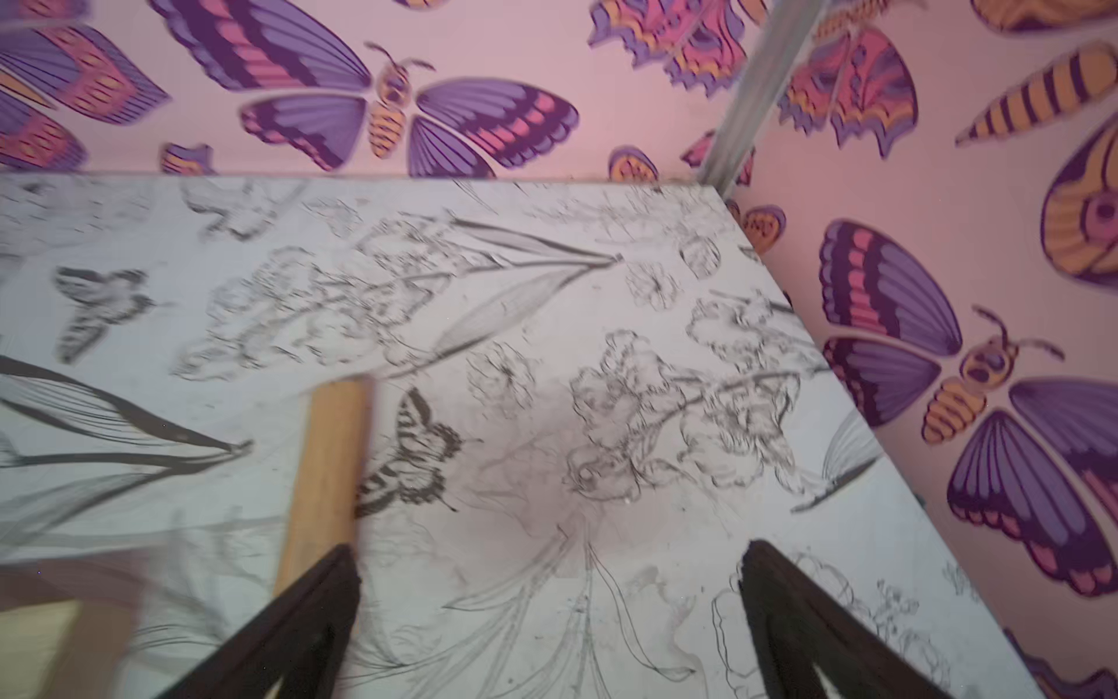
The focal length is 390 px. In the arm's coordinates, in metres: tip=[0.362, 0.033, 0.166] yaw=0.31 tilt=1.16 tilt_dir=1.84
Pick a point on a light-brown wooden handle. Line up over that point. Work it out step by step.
Light-brown wooden handle: at (339, 418)
Where the gripper would land: (520, 638)
Error right in the picture ~ -0.122 m
Error up in the picture ~ 0.101 m
Picture right, in the arm's axes = (cos(yaw), sin(yaw)) = (cos(0.31), sin(0.31)) = (0.952, 0.305)
Picture up, in the arm's axes = (-sin(yaw), cos(yaw)) = (-0.305, 0.952)
Move = error right * picture right + error up * picture up = -0.122 * (0.952, 0.305) + 0.101 * (-0.305, 0.952) = (-0.147, 0.059) m
New position = tip + move = (0.362, 0.033) + (-0.147, 0.059) = (0.215, 0.092) m
Length of the move = sqrt((-0.147)**2 + 0.059**2) = 0.158 m
Lined up before moving (within 0.02 m)? 0.158 >= 0.02, so no
